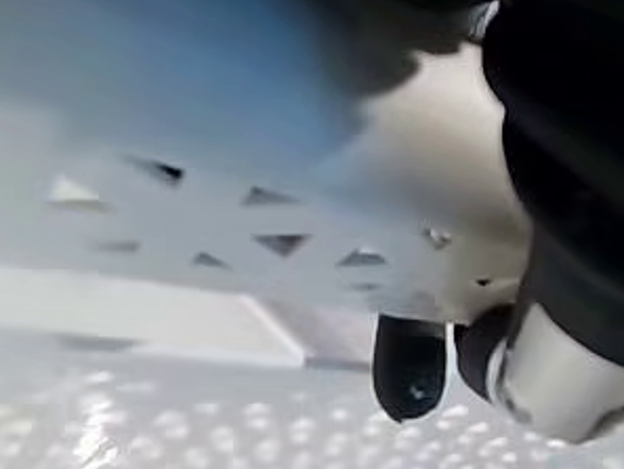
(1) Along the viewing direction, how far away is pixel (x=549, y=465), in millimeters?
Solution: roughly 221 millimeters
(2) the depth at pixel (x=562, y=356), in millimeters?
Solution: roughly 88 millimeters
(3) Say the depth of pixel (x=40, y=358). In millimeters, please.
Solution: roughly 161 millimeters
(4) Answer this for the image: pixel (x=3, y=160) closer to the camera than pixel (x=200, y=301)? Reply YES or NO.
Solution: YES
